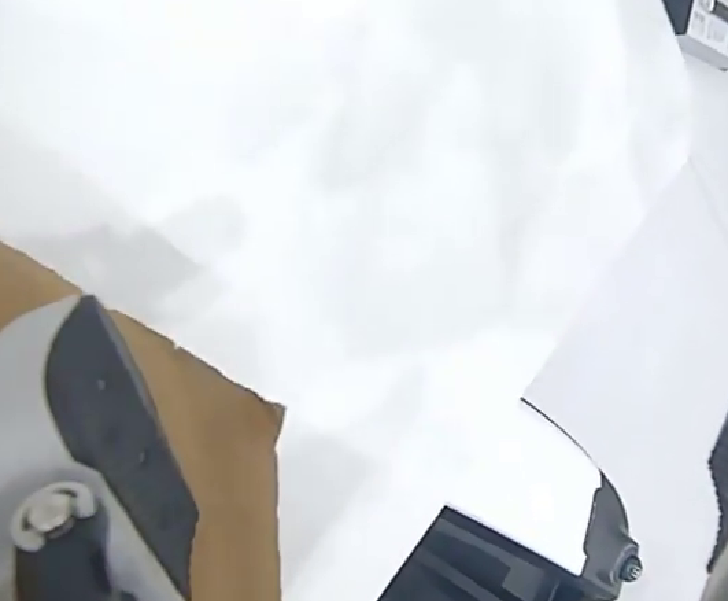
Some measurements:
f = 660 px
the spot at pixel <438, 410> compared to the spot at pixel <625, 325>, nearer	The spot at pixel <438, 410>
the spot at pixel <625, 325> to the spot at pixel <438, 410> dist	46.7 inches
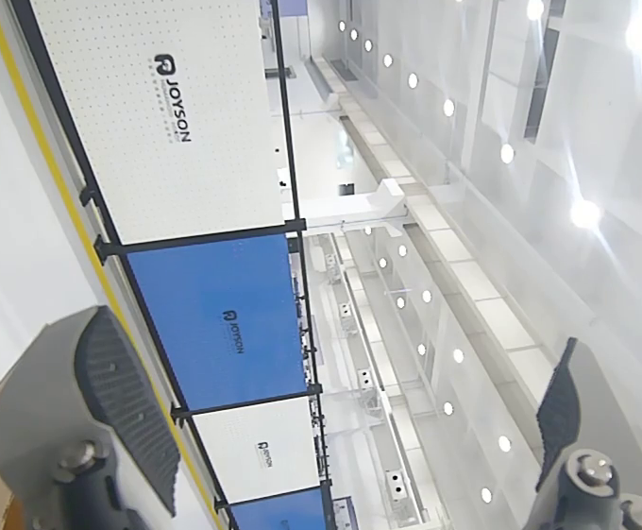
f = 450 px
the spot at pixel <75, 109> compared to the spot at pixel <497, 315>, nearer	The spot at pixel <75, 109>
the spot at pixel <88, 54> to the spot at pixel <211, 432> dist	112.1 inches
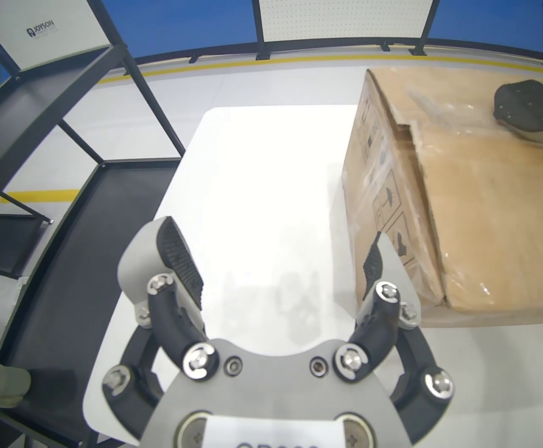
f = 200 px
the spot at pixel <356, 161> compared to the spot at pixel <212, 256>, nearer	The spot at pixel <356, 161>
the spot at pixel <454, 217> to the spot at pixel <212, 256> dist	10.8 inches
